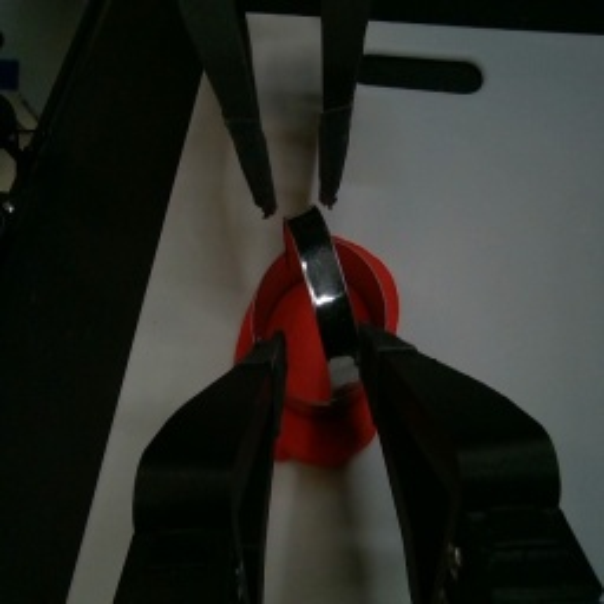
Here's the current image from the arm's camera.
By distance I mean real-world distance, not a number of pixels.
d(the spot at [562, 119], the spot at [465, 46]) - 6.7 centimetres
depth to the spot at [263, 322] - 17.4 centimetres
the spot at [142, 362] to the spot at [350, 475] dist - 11.0 centimetres
